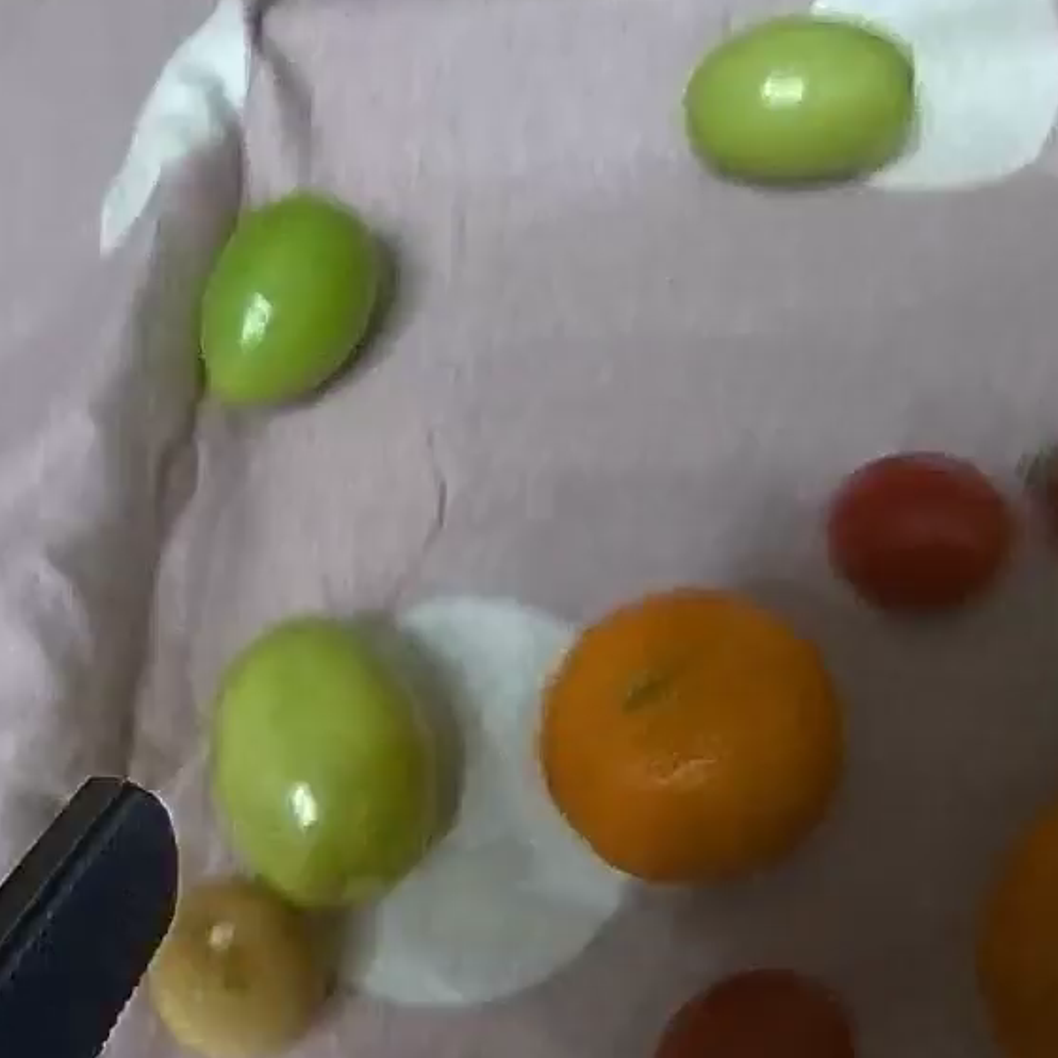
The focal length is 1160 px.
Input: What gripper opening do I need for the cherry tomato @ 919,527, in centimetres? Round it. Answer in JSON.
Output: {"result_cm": 3}
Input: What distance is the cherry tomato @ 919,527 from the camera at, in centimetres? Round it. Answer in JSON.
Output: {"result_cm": 19}
